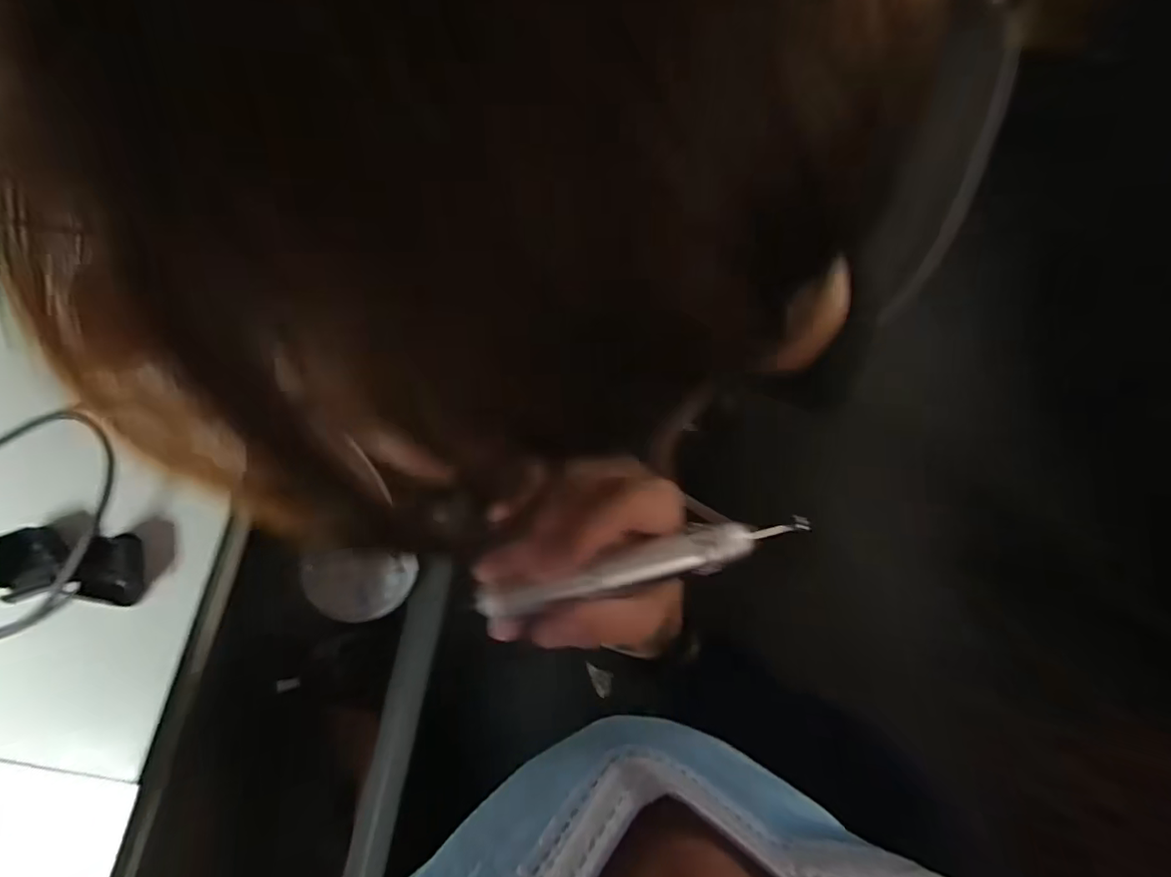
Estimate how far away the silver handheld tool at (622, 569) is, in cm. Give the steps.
Opposite edges: (475, 604), (809, 522)
True size parallel to the image plane: about 13.3 cm
Size in the image = sqrt((809 - 475)^2 + (604 - 522)^2) = 344 px
Focal length: about 570 px
Distance from the camera = focal length * true size / size in the image = 570 * 13.3 / 344 = 22.0 cm
